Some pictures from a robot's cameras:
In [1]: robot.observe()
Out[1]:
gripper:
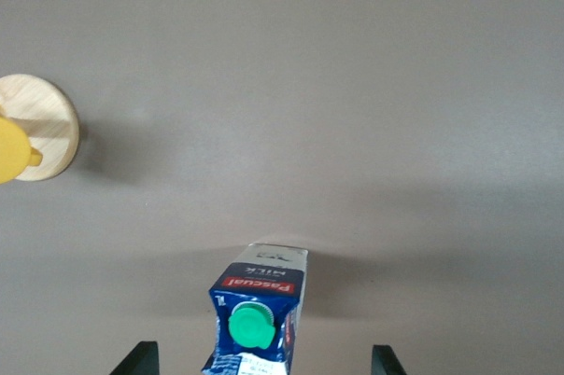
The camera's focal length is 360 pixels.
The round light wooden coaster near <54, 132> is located 17.3 inches from the end effector's fingertips.
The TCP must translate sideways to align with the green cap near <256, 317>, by 0.5 inches to the left.
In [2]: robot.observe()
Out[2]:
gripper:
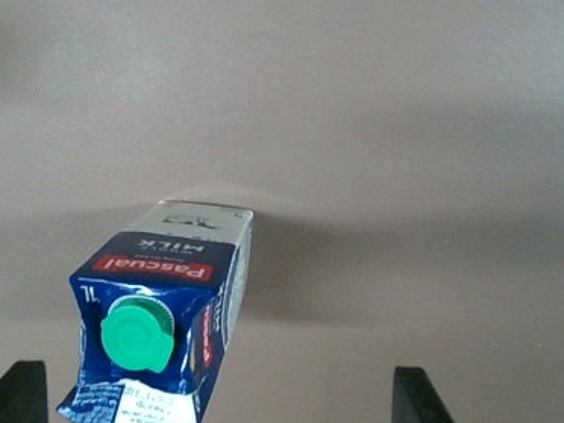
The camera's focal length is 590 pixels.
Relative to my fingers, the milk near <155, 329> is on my left.
